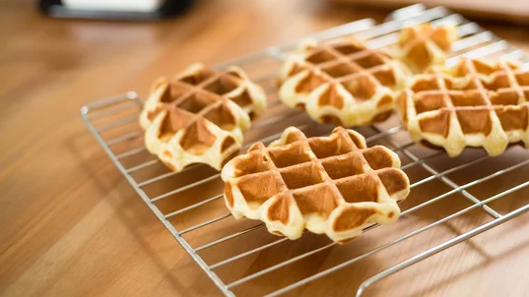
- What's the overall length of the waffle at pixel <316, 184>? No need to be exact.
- The longest measurement of the waffle at pixel <316, 184> is around 101 mm.
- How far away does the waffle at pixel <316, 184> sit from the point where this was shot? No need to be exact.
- In camera coordinates, the waffle at pixel <316, 184> has a depth of 584 mm.
